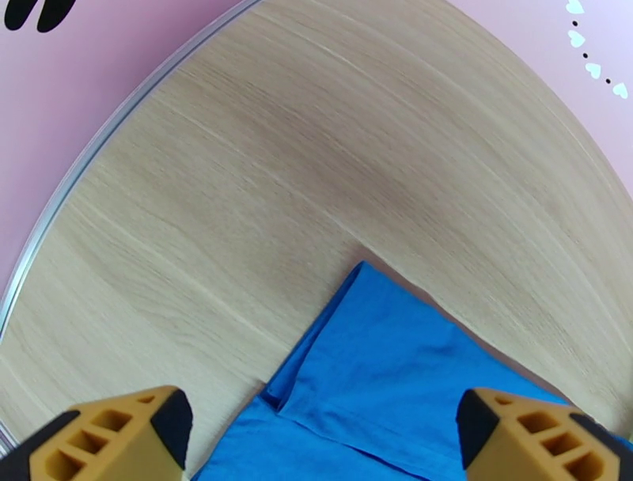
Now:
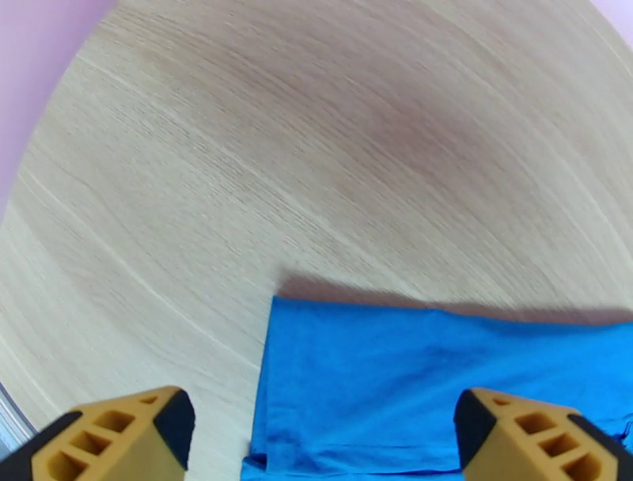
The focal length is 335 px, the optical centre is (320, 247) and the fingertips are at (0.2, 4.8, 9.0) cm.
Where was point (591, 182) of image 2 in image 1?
[558, 233]
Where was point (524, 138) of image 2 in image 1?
[515, 207]
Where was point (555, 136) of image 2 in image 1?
[534, 205]
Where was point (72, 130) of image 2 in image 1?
[154, 171]
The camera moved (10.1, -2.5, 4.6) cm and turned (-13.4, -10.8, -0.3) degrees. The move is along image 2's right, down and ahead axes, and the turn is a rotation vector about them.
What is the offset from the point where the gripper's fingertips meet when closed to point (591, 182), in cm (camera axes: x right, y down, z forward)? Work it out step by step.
In image 1: (558, 233)
Lens distortion: too large to triangulate
Estimated depth: about 16.8 cm
Right of the camera: about 19.1 cm
Down from the camera: about -4.6 cm
From the fingertips = (right, down, depth) - fingertips = (19.1, -4.6, 16.8) - (0.2, 4.8, 9.0) = (18.9, -9.4, 7.8) cm
Between the fingers? no
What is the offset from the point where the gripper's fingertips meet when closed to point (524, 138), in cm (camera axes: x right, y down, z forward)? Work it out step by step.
In image 1: (515, 207)
Lens distortion: too large to triangulate
Estimated depth: about 16.8 cm
Right of the camera: about 12.7 cm
Down from the camera: about -6.8 cm
From the fingertips = (right, down, depth) - fingertips = (12.7, -6.8, 16.8) - (0.2, 4.8, 9.0) = (12.5, -11.6, 7.8) cm
Between the fingers? no
